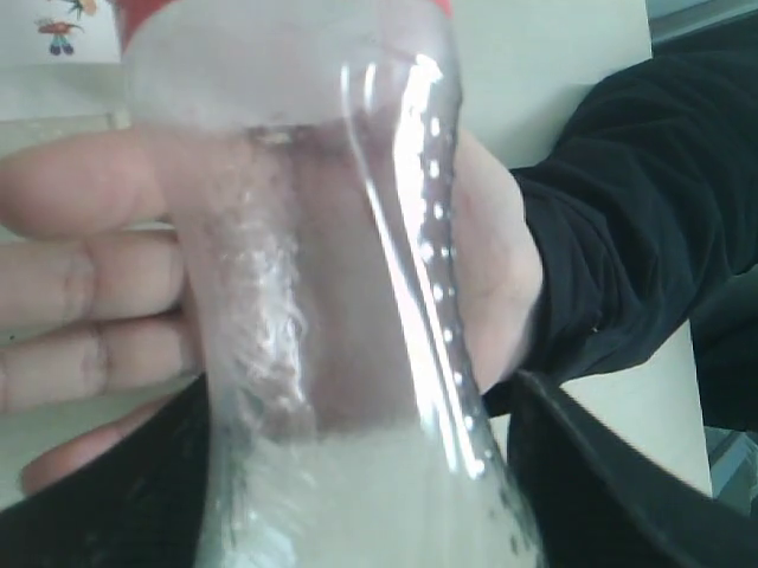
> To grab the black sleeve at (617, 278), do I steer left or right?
Right, no doubt.
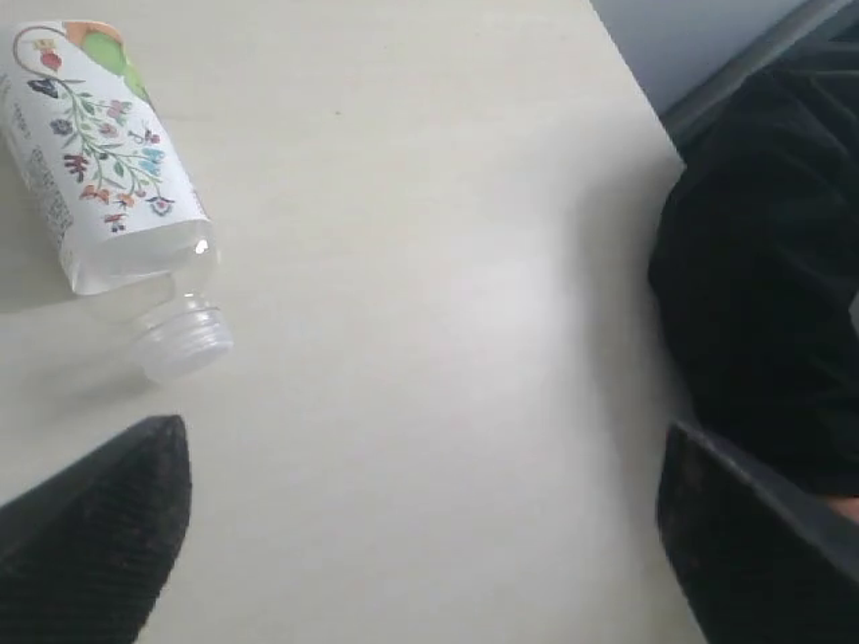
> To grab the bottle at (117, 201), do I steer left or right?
Left, no doubt.
